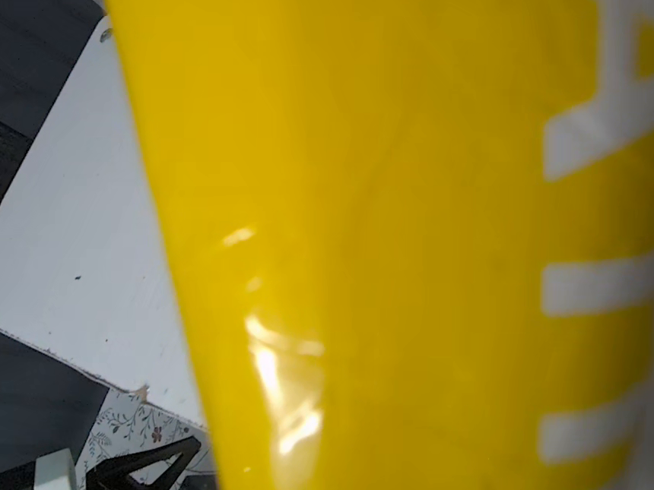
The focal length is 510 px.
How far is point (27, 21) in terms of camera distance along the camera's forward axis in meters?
0.698

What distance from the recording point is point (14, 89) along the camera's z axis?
704 mm

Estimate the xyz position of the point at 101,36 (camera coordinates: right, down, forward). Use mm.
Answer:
(-149, -136, 375)

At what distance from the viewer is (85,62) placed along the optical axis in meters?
0.371

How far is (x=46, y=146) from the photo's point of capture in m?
0.357

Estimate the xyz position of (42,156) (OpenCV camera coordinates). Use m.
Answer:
(-0.171, -0.054, 0.356)

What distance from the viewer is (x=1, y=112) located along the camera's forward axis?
2.297ft

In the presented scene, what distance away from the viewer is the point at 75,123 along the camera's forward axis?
0.347m

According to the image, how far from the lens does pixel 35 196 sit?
0.341 meters

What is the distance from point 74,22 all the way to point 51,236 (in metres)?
0.533

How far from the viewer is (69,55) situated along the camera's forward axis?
0.738 meters

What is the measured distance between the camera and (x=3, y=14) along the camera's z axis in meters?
0.679

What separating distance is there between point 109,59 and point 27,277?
136 millimetres

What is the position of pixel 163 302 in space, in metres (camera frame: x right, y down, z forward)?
(-0.067, 0.022, 0.243)
